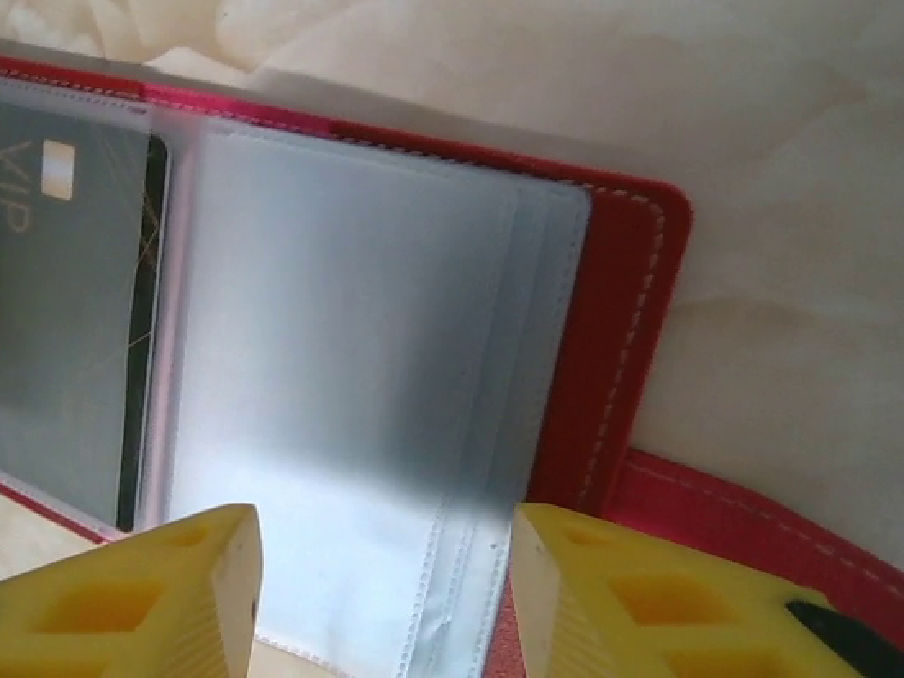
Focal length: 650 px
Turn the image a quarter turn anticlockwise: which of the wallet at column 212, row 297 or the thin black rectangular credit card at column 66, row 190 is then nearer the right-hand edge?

the wallet

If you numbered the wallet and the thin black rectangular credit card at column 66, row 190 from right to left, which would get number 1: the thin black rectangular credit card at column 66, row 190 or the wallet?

the wallet

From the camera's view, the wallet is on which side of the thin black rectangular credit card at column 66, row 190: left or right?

right

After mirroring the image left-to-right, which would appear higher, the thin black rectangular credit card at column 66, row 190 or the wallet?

the thin black rectangular credit card

